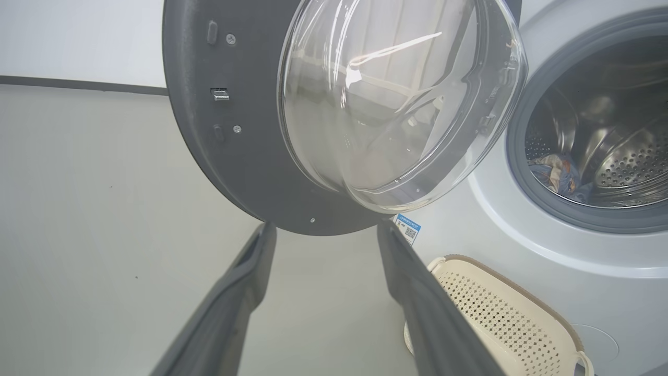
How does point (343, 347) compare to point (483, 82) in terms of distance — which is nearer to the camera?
point (483, 82)

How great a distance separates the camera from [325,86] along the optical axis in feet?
0.76

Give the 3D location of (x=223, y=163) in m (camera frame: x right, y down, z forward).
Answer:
(-0.112, -0.018, 0.257)

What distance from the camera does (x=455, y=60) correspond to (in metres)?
0.28

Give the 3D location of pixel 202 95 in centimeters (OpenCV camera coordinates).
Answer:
(-11.3, -7.4, 21.6)

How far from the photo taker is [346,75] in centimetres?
23.1

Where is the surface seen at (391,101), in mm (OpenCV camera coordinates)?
(58, -81, 258)

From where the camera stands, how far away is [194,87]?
0.21 metres

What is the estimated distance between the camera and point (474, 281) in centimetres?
57.3

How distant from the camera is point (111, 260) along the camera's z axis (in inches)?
22.31

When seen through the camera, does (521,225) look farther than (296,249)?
No

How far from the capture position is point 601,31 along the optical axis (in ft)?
1.12

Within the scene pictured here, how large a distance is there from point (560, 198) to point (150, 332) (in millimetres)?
821

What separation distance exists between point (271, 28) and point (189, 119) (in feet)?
0.35

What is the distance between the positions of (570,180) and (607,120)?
240 mm

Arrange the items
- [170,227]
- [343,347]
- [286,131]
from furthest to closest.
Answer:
[170,227] > [343,347] > [286,131]

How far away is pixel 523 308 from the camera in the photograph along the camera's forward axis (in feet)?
1.70

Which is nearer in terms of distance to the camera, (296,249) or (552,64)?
(552,64)

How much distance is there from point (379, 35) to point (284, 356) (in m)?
0.55

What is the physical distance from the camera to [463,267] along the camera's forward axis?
1.889 ft

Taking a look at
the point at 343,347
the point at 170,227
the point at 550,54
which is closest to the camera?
the point at 550,54

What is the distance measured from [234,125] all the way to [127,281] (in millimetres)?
538

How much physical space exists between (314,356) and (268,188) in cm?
38.3
